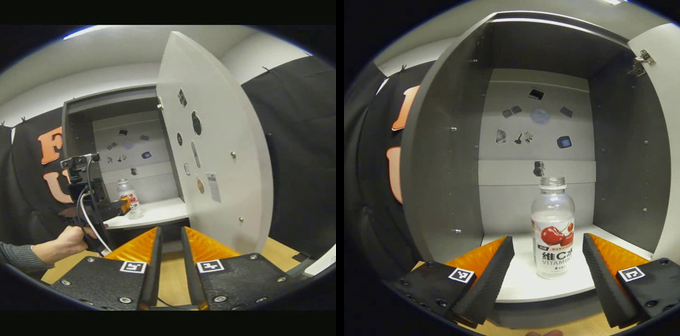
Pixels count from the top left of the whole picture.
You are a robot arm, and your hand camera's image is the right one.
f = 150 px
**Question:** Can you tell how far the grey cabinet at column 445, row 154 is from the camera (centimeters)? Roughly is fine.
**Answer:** about 19 centimeters

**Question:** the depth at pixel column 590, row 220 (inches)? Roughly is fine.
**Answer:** about 15 inches

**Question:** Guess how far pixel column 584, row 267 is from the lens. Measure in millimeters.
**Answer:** about 189 millimeters

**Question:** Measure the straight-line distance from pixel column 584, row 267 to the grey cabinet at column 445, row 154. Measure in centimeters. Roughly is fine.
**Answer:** about 31 centimeters

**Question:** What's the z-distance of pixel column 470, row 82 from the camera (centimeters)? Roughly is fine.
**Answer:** about 25 centimeters

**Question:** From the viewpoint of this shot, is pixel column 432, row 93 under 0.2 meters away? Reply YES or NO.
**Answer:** YES

